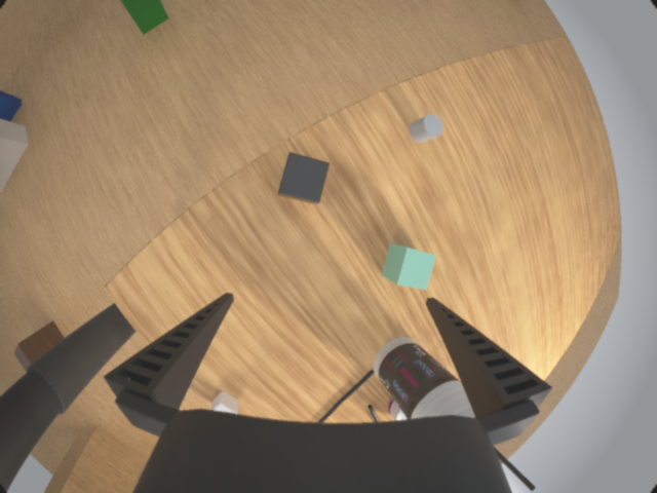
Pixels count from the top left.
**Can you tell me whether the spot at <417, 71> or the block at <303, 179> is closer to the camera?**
The block at <303, 179>.

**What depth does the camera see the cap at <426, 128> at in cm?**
21.1 centimetres.

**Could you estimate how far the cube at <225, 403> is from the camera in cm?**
21.6 centimetres.

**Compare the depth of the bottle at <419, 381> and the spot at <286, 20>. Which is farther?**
The spot at <286, 20>.

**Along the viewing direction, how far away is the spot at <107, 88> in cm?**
71.3 centimetres.

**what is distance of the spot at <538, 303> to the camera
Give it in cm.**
33.7 centimetres.

